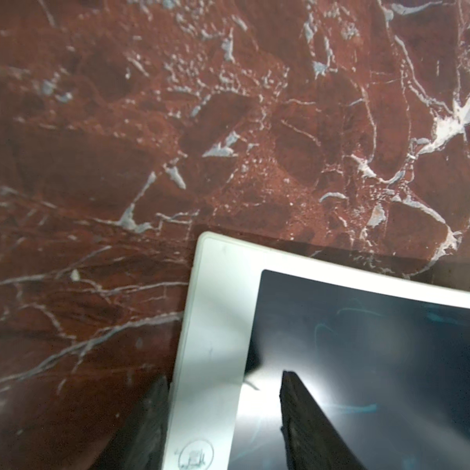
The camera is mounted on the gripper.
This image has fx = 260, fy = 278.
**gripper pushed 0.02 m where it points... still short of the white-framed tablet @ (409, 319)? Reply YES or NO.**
YES

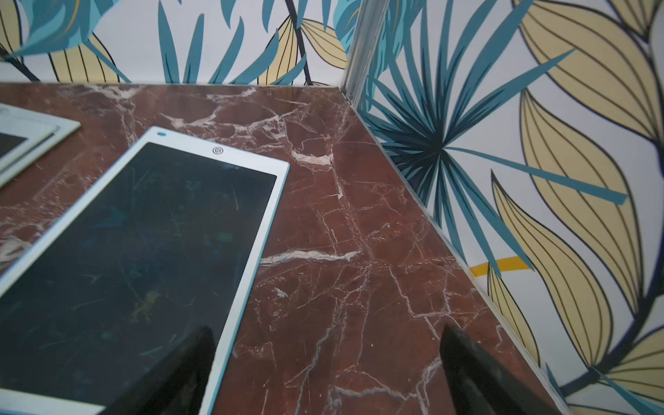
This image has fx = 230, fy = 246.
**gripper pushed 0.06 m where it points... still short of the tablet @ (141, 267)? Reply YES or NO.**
YES

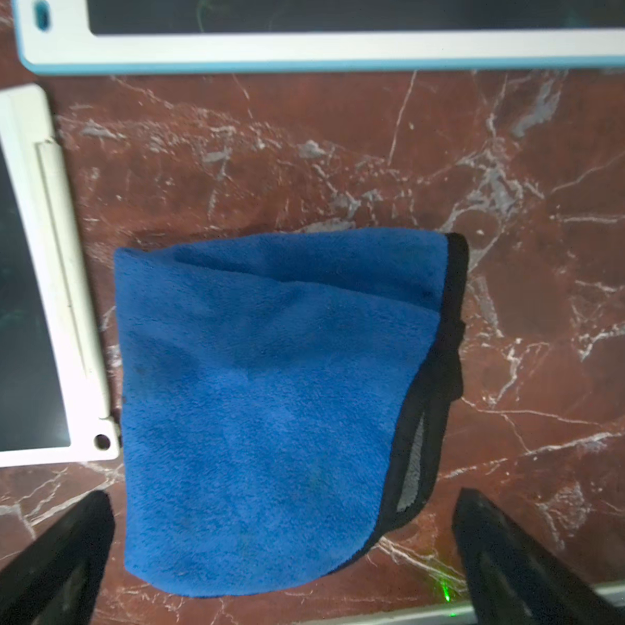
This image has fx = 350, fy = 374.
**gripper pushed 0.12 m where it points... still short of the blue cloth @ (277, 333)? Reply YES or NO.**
NO

